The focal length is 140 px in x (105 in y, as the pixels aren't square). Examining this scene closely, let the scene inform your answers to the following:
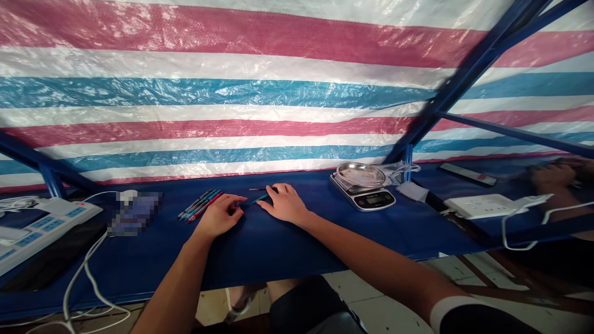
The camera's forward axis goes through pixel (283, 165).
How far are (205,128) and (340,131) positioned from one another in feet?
1.46

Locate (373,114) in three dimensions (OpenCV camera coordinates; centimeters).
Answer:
(28.7, -21.7, 46.0)

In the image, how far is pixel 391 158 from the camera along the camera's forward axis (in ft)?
1.96

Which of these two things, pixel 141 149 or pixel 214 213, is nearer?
pixel 214 213

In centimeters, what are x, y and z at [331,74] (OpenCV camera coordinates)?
(12.3, -30.3, 36.2)

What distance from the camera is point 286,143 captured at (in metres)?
0.53

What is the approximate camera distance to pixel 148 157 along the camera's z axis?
0.51 m

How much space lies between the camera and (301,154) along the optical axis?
22.10 inches

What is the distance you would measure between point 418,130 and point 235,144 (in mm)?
614

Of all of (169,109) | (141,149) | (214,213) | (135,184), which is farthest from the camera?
(135,184)

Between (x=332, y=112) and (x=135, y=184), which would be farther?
(x=135, y=184)

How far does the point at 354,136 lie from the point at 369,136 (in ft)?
0.17

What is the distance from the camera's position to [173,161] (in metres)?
0.53

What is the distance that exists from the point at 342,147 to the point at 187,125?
53.1cm

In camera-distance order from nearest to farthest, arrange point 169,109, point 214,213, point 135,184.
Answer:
point 214,213, point 169,109, point 135,184

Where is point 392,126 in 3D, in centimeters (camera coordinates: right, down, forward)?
(36.0, -17.4, 47.7)

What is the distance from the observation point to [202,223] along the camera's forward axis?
1.121 ft

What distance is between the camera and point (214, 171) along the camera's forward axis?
56.6 centimetres

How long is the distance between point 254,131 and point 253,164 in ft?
0.55

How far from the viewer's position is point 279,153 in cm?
54.7

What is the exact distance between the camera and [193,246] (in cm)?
30.2

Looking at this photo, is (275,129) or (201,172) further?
(201,172)

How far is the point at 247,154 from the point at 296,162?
0.19 m
